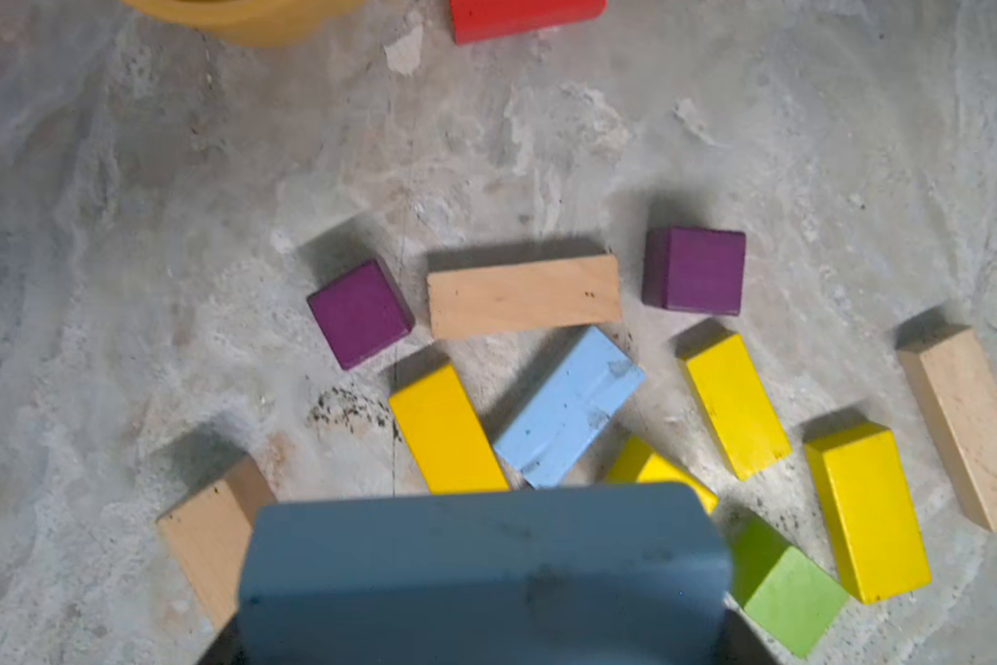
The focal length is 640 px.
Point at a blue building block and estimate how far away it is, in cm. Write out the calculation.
Pixel: (472, 614)
Opposite edges: (239, 630), (722, 602)
Apparent span = sqrt((722 - 239)^2 + (630 - 602)^2) = 484 px
Physical span: about 6.0 cm
Depth = focal length * physical span / apparent span = 640 * 6.0 / 484 = 7.9 cm
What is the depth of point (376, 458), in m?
0.266
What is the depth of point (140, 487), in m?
0.264
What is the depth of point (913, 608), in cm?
27.2
